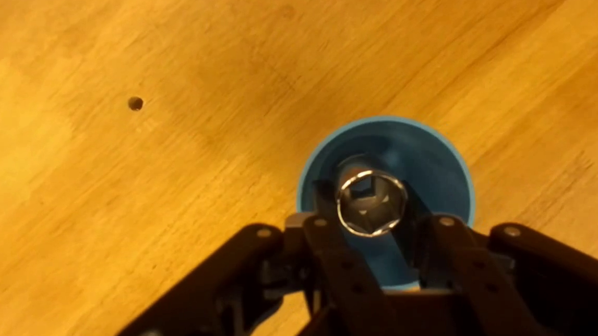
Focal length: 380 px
What is the direct line distance between the shiny metal socket at (374, 224) and the spot at pixel (140, 154) (m)?
0.164
How far does the shiny metal socket at (374, 224) lie from the point of view of this shot (m)?
0.165
What's the z-distance of the spot at pixel (594, 241) from the camera (m)?
0.248
